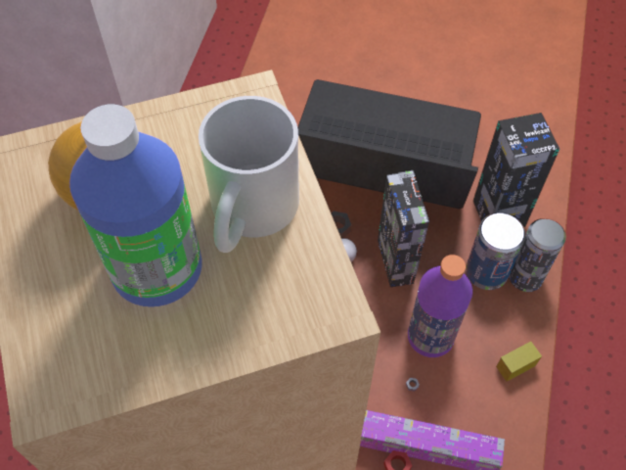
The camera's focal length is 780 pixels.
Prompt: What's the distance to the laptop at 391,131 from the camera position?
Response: About 1346 mm from the camera.

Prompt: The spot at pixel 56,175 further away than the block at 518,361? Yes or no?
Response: No.

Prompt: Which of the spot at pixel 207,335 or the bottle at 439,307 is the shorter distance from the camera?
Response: The closer one is the spot at pixel 207,335.

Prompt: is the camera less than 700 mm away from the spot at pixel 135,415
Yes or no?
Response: Yes.

